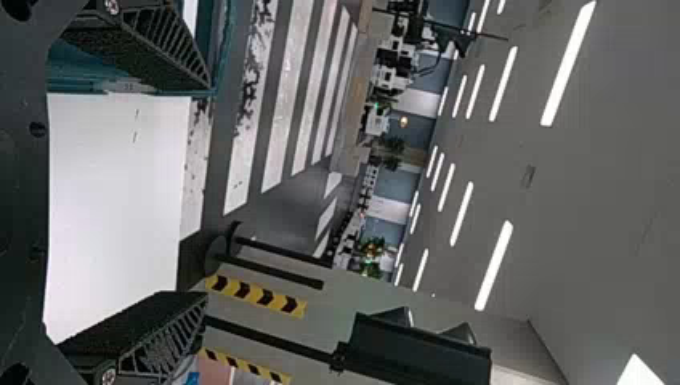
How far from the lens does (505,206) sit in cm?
438.3

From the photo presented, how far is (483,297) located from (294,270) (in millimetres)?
2533

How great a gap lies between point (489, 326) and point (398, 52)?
743.3 centimetres

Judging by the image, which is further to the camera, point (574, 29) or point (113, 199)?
point (574, 29)

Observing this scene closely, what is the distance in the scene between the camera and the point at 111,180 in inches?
20.63

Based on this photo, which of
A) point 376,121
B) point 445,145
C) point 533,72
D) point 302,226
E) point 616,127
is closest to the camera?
point 616,127

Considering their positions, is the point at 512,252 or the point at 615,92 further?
the point at 512,252

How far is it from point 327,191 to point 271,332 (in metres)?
4.93

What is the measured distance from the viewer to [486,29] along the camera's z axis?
859.8 cm

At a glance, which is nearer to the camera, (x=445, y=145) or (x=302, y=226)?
(x=302, y=226)

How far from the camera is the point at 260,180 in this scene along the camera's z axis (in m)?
3.29

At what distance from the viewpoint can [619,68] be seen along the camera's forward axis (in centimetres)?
273.6

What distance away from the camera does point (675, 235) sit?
1844 millimetres

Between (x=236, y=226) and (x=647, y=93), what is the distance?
3.21 metres

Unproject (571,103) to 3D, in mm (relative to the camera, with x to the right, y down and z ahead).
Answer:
(2260, -855, 3367)

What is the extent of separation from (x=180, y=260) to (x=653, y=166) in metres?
3.04

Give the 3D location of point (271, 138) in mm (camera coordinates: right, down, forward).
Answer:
(-652, -498, 3325)

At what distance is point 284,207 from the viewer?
171.08 inches

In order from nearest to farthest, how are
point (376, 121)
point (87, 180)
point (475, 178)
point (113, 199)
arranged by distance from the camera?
point (87, 180) < point (113, 199) < point (475, 178) < point (376, 121)

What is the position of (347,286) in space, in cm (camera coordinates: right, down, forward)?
(6.1, 82.9, 301.7)

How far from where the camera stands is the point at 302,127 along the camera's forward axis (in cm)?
425.2

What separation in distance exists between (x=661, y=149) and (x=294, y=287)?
2647 millimetres

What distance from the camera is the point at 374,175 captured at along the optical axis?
49.681 feet
